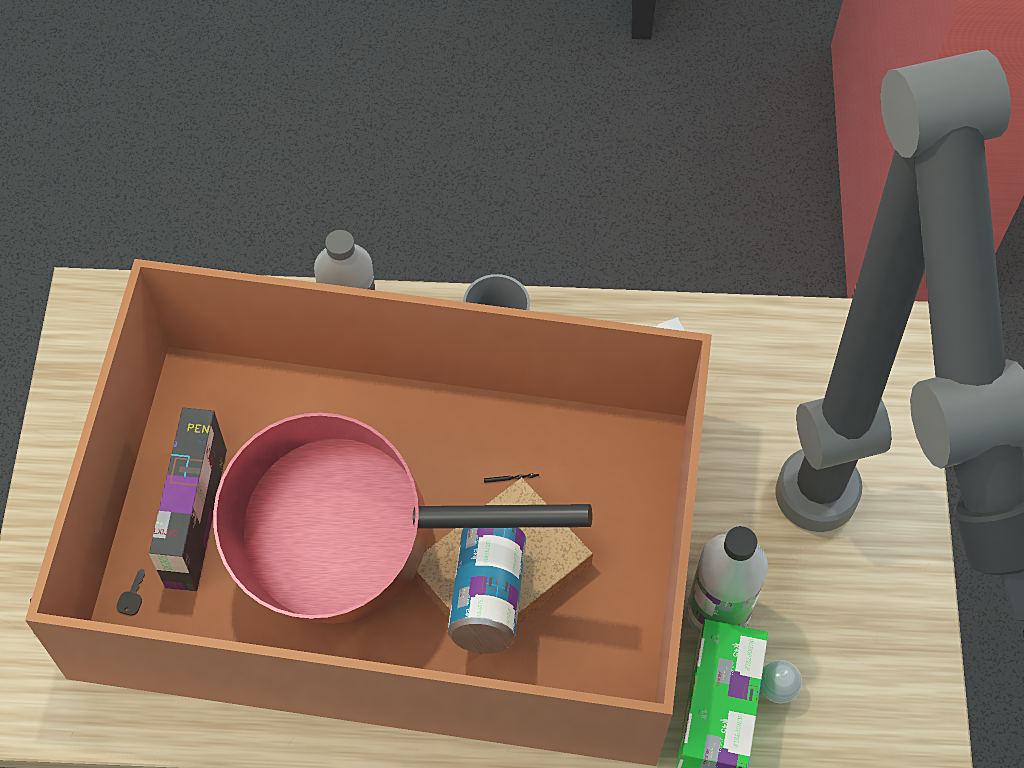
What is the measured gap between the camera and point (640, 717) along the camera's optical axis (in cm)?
152.1

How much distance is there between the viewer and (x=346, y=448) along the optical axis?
5.688 ft

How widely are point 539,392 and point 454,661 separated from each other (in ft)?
1.04

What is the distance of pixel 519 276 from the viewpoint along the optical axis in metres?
2.89

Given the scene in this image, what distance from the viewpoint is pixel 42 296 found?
2864 millimetres

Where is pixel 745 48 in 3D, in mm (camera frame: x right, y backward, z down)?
(440, -3138, -632)

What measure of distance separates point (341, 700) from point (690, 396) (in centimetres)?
49.5

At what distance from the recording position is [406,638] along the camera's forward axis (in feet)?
5.60

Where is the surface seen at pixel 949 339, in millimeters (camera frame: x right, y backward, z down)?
(324, -1233, -33)

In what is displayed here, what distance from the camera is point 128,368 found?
1726mm

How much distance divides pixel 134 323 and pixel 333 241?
0.731ft

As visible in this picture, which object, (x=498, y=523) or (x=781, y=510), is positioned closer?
(x=498, y=523)

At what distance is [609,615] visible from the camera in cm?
172.1

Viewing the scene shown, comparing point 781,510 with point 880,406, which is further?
point 781,510

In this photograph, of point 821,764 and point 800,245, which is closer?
point 821,764

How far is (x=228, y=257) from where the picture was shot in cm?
290.5

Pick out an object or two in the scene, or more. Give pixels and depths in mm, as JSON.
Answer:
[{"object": "ball", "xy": [780, 681], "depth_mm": 1648}, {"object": "bottle", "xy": [727, 579], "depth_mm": 1588}]

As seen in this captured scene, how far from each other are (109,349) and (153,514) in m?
0.20
